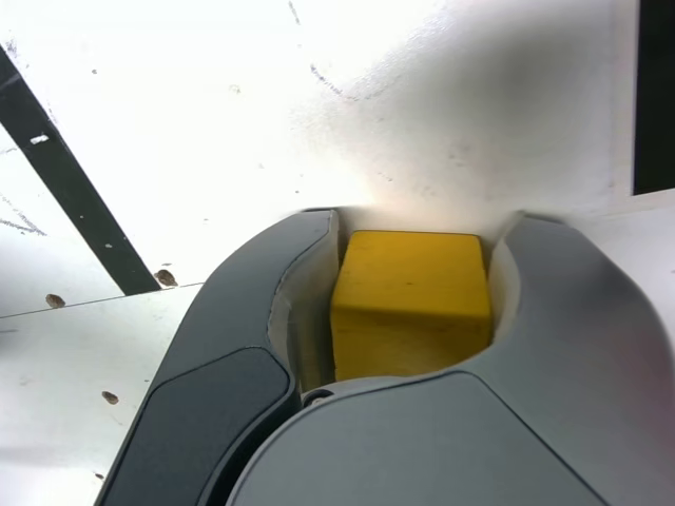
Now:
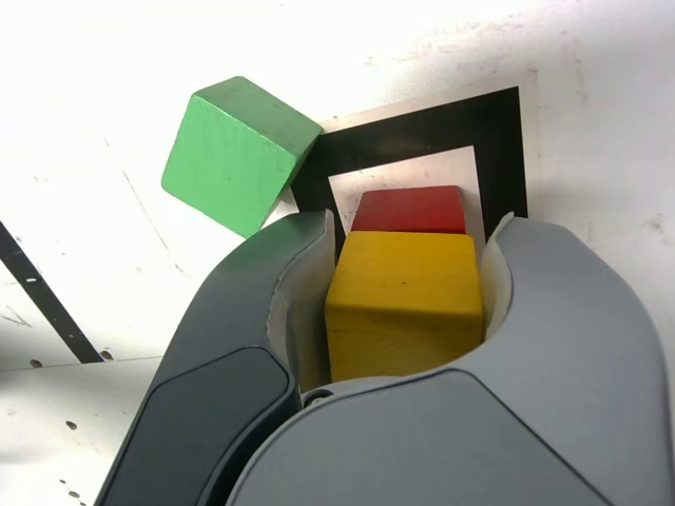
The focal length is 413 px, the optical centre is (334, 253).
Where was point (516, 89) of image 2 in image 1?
out of view
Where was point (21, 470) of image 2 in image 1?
[43, 463]
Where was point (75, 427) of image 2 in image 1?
[115, 400]
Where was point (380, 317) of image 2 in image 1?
moved
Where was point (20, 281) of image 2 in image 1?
[22, 147]
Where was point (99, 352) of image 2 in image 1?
[154, 273]
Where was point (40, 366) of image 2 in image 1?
[62, 305]
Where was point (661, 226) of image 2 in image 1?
out of view
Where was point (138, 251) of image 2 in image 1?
[239, 45]
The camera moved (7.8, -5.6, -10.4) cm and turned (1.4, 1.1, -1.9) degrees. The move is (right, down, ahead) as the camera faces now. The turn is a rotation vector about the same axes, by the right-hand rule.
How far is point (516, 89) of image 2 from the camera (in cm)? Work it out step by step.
Match in image 1: out of view, so can't triangulate
Estimated depth: about 15.0 cm
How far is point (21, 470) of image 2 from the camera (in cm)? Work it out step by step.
Match in image 1: (43, 463)
Lens distortion: small
Without the rotation = (43, 463) rotated by (-1.4, -1.1, 1.9) degrees = (20, 469)
Parallax in x = 20 - 21 = -1 px, too small to triangulate
Estimated depth: about 38.1 cm
